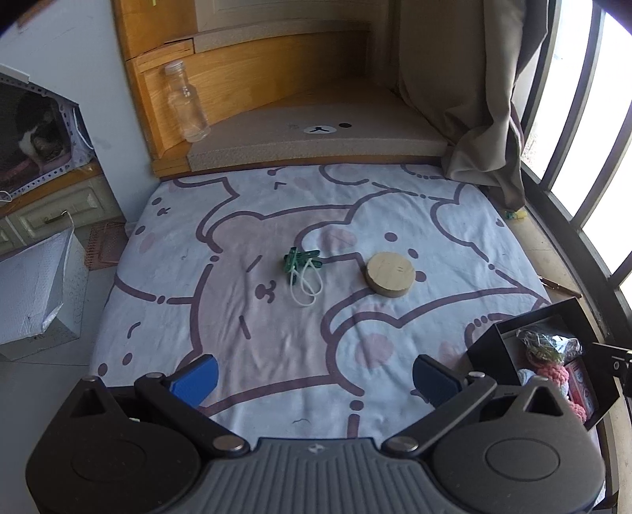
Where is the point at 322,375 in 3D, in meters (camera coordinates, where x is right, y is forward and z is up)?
(0.008, 0.311, -0.093)

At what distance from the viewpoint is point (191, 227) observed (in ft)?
1.475

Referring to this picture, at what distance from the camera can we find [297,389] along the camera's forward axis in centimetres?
30.1

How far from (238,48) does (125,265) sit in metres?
0.517

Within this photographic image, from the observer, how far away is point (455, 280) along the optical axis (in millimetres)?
390

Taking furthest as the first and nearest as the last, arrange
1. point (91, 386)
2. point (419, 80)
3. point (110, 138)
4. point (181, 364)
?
point (419, 80) > point (110, 138) > point (181, 364) > point (91, 386)

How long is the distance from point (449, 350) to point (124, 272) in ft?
1.588

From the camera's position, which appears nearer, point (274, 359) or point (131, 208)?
point (274, 359)

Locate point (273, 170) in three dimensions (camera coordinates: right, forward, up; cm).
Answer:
(-8.1, 54.0, 23.2)

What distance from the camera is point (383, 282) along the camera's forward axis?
0.366m

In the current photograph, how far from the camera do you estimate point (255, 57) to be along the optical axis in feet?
1.724

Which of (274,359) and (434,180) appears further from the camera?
(434,180)

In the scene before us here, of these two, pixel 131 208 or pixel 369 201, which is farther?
pixel 131 208

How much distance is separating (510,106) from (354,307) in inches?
19.05

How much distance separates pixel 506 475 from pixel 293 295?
0.328 meters

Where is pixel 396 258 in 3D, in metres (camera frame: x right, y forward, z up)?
(0.110, 0.389, 0.041)

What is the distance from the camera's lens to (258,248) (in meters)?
0.419

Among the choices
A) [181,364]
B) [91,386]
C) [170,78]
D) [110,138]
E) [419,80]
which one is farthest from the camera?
[419,80]

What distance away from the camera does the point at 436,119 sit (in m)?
0.589

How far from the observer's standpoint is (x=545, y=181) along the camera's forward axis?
465mm

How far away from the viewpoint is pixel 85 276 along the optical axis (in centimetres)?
59.0

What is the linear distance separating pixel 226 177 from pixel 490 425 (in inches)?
22.71

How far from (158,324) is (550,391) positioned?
1.290 ft
